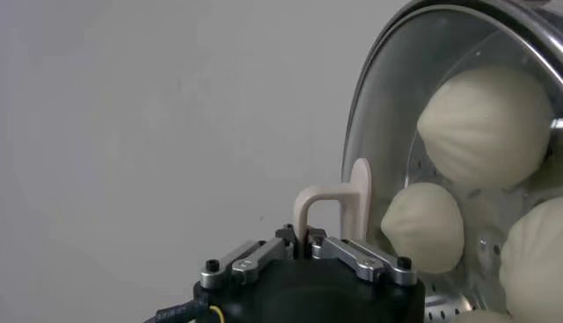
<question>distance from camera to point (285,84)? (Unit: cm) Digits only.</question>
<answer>46.6</answer>
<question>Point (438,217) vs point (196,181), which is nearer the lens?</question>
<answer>point (438,217)</answer>
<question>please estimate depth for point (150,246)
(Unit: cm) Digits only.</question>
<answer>49.5</answer>
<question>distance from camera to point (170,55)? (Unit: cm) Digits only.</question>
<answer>45.5</answer>
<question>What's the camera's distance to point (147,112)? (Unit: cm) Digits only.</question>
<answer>46.6</answer>
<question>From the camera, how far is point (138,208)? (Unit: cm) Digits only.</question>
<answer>48.6</answer>
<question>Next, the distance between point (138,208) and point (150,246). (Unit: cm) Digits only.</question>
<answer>6.9</answer>
